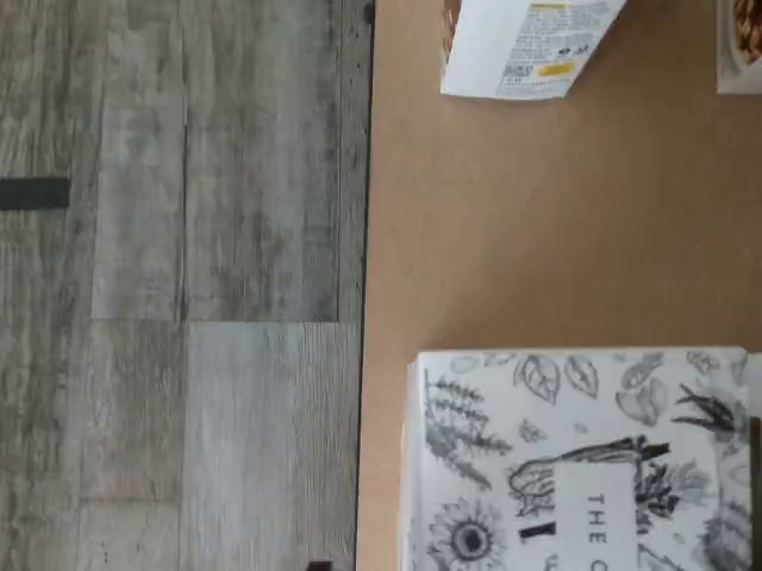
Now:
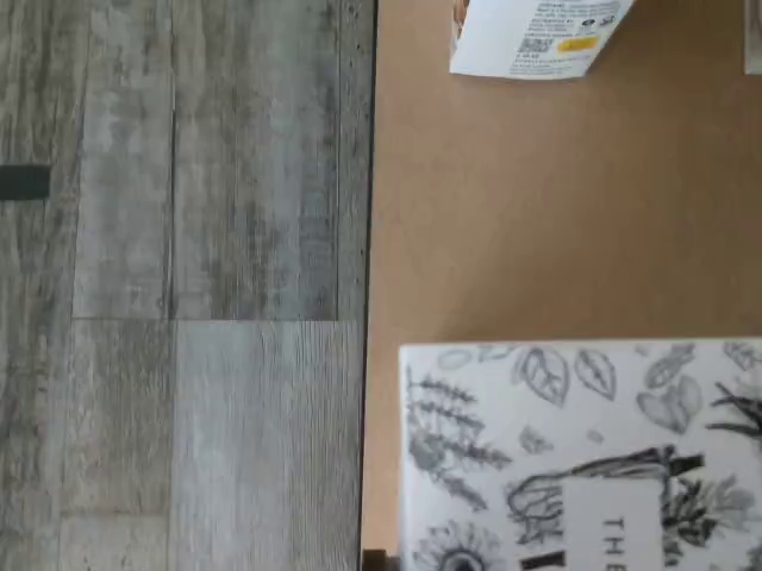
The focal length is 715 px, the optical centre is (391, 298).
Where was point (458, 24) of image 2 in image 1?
[447, 52]
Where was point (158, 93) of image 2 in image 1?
[171, 109]
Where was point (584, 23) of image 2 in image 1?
[560, 51]
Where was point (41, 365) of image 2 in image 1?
[61, 364]
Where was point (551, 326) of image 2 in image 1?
[534, 328]
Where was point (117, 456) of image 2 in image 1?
[132, 448]
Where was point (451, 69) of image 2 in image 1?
[442, 91]
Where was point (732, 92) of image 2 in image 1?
[703, 111]
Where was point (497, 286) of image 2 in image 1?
[484, 290]
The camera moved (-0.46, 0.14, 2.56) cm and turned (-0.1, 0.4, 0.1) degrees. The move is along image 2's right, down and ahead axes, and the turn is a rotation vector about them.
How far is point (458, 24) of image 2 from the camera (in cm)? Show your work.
Same point in image 1: (447, 52)
Lens distortion: small
Corrected for the turn = (447, 52) rotated by (0.1, -0.4, -0.1) degrees = (442, 51)
Parallax in y = 51 - 24 = 27 px
Pixels from centre = 51 - 298 = -247 px
Depth = (focal length × move down - pixels from centre × move ahead) / parallax = (715 × 0.14 - (-247) × 2.56) / 27 = (100.1 - (-632.32)) / 27 = 732.42 / 27 = 27.1 cm
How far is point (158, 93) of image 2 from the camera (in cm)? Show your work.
Same point in image 1: (171, 109)
Lens distortion: small
Corrected for the turn = (171, 109) rotated by (0.1, -0.4, -0.1) degrees = (165, 108)
Parallax in y = 108 - 93 = 15 px
Pixels from centre = 108 - 298 = -190 px
Depth = (focal length × move down - pixels from centre × move ahead) / parallax = (715 × 0.14 - (-190) × 2.56) / 15 = (100.1 - (-486.4)) / 15 = 586.5 / 15 = 39.1 cm
